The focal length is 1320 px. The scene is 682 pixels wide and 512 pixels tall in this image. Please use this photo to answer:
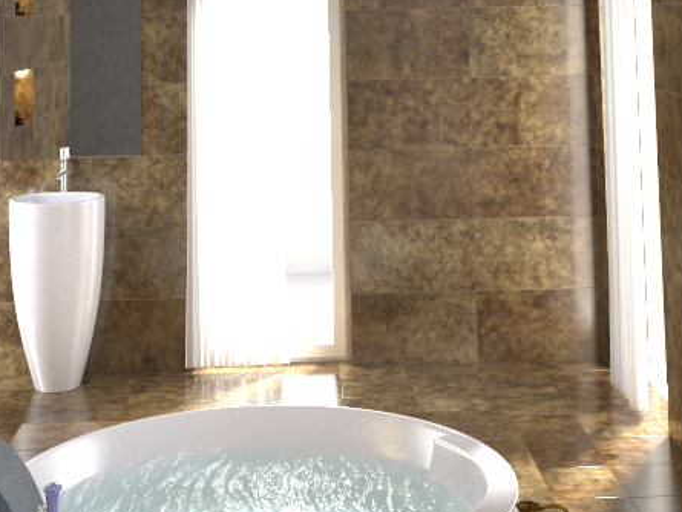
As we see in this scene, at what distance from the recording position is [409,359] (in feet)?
23.2

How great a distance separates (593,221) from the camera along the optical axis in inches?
275

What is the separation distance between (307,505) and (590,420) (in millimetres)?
1646

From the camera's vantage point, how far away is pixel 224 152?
22.3 ft

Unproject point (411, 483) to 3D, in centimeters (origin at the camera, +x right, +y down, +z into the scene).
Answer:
(25, 79, 520)

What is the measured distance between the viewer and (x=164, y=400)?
655 cm

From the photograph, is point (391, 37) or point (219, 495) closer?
point (219, 495)

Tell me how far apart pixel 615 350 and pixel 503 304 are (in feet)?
2.37

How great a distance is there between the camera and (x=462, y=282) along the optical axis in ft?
23.0

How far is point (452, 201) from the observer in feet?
22.7

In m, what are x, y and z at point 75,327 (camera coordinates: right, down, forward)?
(-1.26, 0.32, 6.62)

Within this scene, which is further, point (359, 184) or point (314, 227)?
point (314, 227)

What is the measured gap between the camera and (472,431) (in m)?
5.61

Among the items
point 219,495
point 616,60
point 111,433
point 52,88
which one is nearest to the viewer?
point 219,495

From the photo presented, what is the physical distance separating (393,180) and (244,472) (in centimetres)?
206

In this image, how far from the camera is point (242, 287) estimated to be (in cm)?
698

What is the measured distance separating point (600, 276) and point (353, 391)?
1414 mm

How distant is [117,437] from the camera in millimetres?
5452

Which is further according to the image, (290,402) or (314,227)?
(314,227)

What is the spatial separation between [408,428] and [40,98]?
262cm

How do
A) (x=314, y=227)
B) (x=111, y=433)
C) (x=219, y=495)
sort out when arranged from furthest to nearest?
(x=314, y=227) → (x=111, y=433) → (x=219, y=495)

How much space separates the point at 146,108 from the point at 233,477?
223 cm

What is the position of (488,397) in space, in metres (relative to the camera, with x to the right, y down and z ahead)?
(0.68, 0.62, 6.50)
